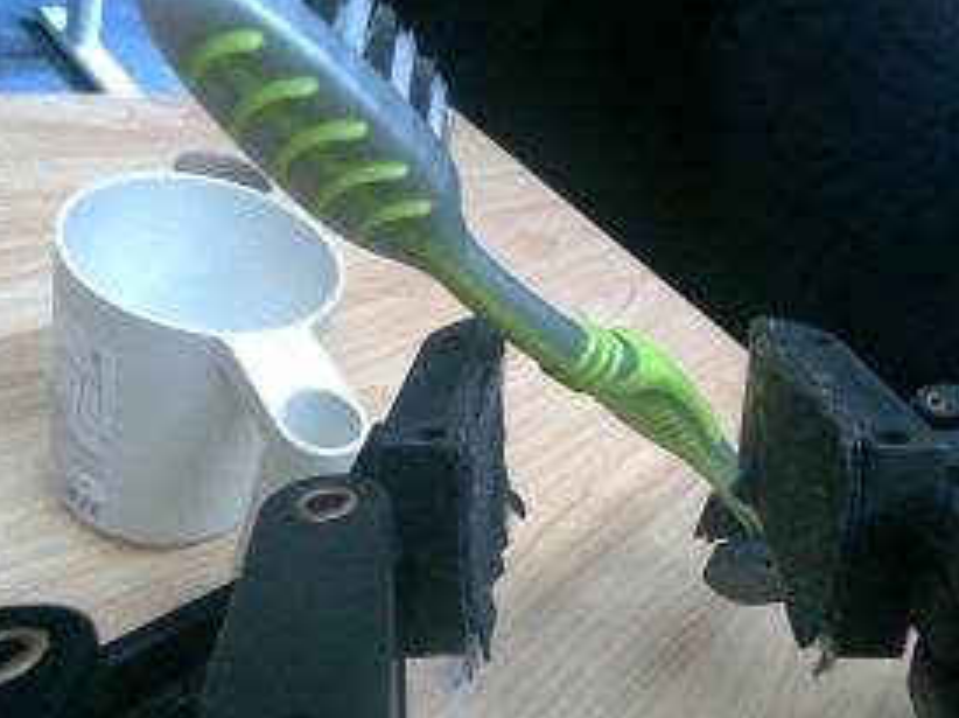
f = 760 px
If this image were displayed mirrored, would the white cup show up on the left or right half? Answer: right
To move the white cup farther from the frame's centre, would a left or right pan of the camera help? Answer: right
